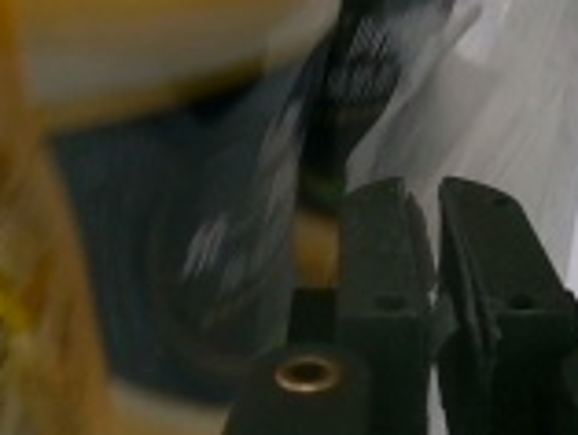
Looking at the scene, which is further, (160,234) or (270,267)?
(270,267)

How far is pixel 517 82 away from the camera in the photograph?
26.0cm

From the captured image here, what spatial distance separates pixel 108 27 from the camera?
3.07 inches

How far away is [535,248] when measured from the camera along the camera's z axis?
0.289 ft

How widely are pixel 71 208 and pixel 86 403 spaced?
54 mm

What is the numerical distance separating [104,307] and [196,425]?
0.109 feet

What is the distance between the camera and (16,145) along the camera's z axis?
0.089 metres

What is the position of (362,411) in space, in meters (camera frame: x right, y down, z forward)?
(0.006, 0.016, 0.067)

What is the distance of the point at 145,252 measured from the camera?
10.8 cm

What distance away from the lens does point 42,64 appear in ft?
0.260

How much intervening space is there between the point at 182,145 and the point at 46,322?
1.80 inches

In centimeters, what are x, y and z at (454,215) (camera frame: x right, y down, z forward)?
(2.1, 0.0, 9.8)

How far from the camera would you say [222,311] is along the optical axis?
0.420 ft

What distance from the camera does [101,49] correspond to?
0.080 metres

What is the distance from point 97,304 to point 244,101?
0.041 metres

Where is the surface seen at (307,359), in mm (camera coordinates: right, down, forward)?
(2, 13, 75)

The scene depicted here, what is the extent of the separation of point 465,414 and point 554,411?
0.041 ft

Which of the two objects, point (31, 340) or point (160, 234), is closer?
point (160, 234)

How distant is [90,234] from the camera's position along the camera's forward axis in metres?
0.103

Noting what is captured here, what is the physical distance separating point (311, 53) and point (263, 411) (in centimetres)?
4.9
